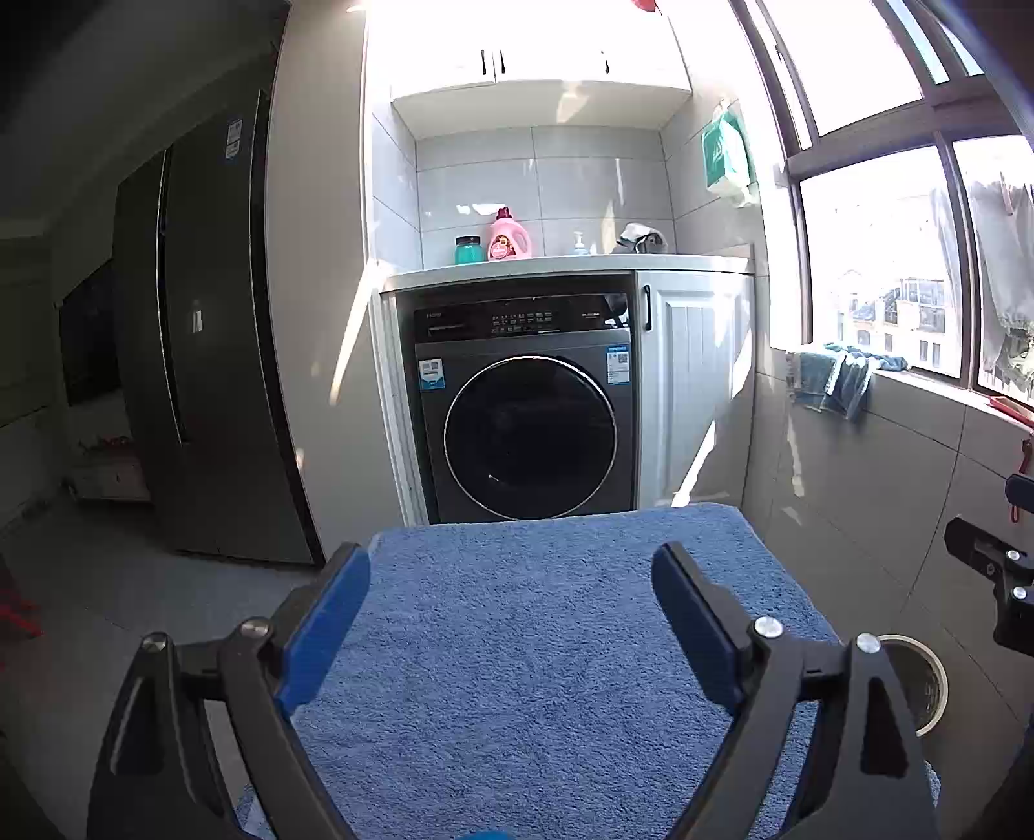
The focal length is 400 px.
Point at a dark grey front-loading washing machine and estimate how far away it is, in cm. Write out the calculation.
Pixel: (525, 383)
Edge pixels: (422, 418), (633, 398)
Size in the image = sqrt((633 - 422)^2 + (418 - 398)^2) = 212 px
Real size ≈ 59.3 cm
Distance = focal length * real size / size in the image = 400 * 59.3 / 212 = 111.9 cm
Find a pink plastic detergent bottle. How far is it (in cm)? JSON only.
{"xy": [508, 240], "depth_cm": 144.0}
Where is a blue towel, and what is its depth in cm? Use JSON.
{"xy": [827, 377], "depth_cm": 72.0}
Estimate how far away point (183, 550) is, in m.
1.307
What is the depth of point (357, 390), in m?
1.004
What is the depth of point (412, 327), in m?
1.046
